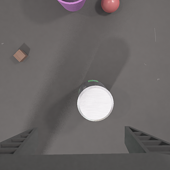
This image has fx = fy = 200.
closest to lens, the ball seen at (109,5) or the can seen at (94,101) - the can
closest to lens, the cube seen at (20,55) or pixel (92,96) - pixel (92,96)
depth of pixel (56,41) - 46.7 cm
